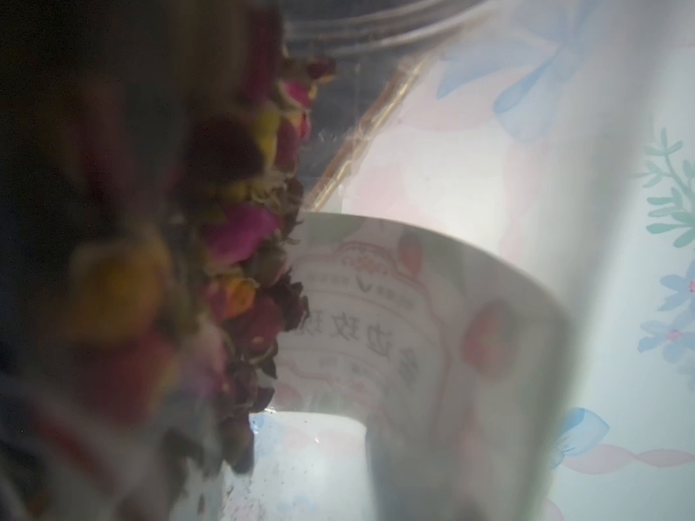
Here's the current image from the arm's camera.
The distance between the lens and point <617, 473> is 448 millimeters.
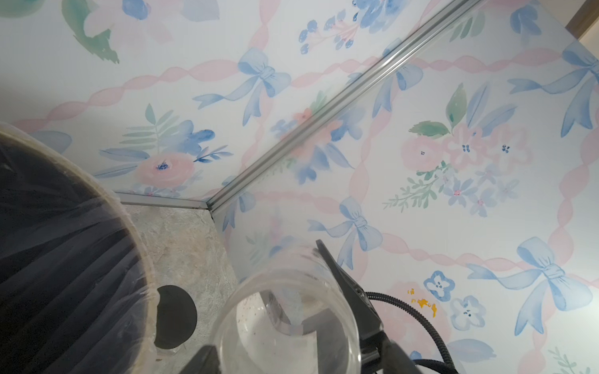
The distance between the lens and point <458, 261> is 601 millimeters.
